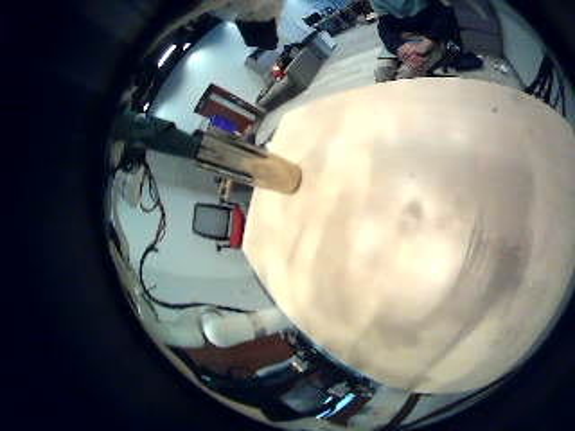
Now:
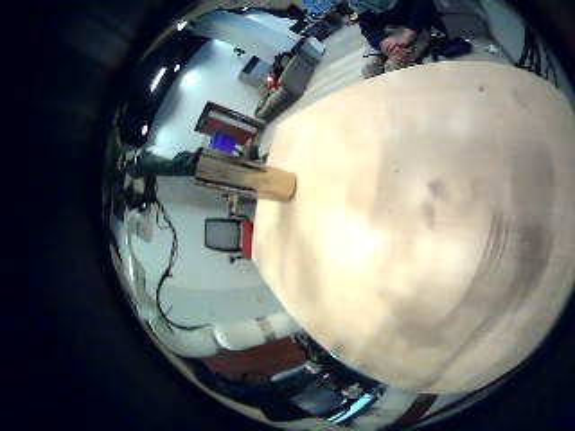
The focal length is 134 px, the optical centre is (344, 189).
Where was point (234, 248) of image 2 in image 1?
[222, 236]
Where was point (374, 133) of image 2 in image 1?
[388, 134]
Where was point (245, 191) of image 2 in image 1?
[243, 177]
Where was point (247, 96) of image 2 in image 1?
[250, 82]
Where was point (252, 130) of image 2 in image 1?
[251, 117]
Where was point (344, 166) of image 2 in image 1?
[354, 163]
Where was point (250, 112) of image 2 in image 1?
[251, 99]
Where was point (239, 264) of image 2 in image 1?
[226, 253]
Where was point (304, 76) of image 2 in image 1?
[311, 69]
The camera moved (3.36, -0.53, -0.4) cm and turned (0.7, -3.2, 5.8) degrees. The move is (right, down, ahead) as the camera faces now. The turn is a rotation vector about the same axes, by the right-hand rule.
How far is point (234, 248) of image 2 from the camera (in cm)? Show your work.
In image 1: (222, 236)
Lens distortion: too large to triangulate
Estimated depth ≈ 150.3 cm
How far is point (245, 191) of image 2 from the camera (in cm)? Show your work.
In image 1: (243, 177)
Lens distortion: too large to triangulate
Estimated depth ≈ 29.7 cm
